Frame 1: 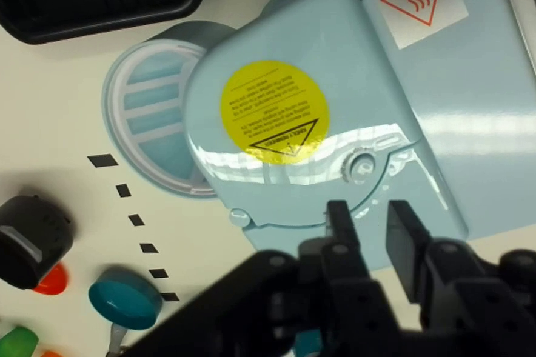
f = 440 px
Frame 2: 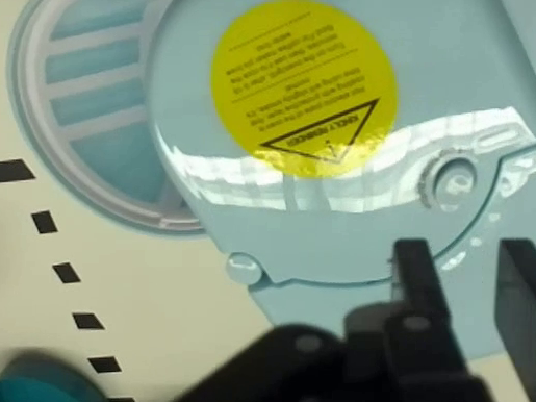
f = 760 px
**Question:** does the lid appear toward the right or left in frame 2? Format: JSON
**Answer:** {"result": "right"}

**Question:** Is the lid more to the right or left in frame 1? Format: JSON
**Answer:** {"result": "right"}

